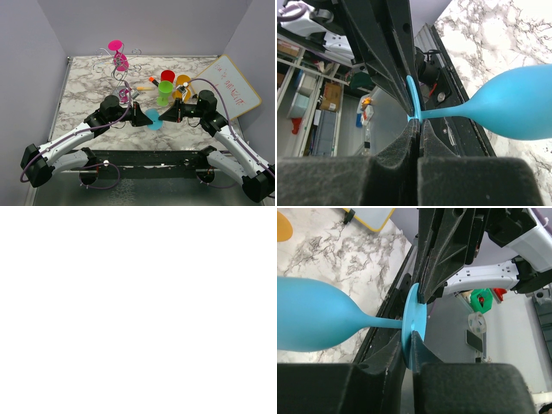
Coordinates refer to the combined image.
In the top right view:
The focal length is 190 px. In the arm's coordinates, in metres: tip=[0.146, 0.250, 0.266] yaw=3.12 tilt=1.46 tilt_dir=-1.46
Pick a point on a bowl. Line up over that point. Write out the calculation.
Bowl: at (534, 102)
Going straight down, the gripper lands at: (546, 163)
Gap right in the image ≈ 0.063 m (measured parallel to the ground, though from here the point appears left of the landing spot)
Gap up in the image ≈ 0.018 m
Image right, in the arm's axes = (cos(yaw), sin(yaw)) = (cos(3.12), sin(3.12)) = (-1.000, 0.022)
Image up, in the arm's axes = (-sin(yaw), cos(yaw)) = (-0.022, -1.000)
Move = gap right × image right + gap up × image up = 0.063 × (-1.000, 0.022) + 0.018 × (-0.022, -1.000) = (-0.063, -0.017) m
New position = tip + move = (0.146, 0.250) + (-0.063, -0.017) = (0.083, 0.233) m
Distance to move = √((-0.063)² + (-0.017)²) = 0.065 m
Already lined up (within 0.02 m)? 0.065 ≥ 0.02, so no
